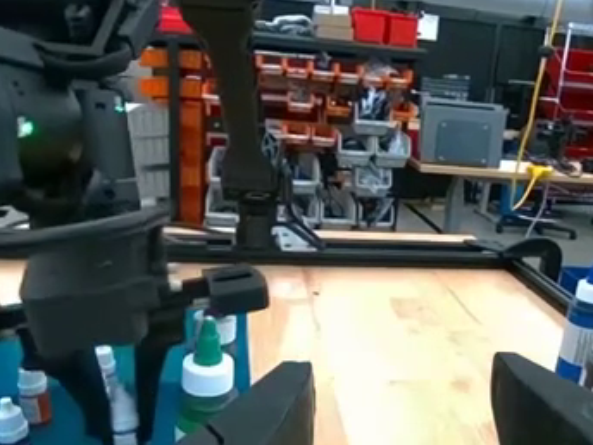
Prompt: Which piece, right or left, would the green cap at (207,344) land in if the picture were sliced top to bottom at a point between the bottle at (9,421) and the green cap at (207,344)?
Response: Right

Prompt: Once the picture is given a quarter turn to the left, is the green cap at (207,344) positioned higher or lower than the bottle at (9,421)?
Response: Higher

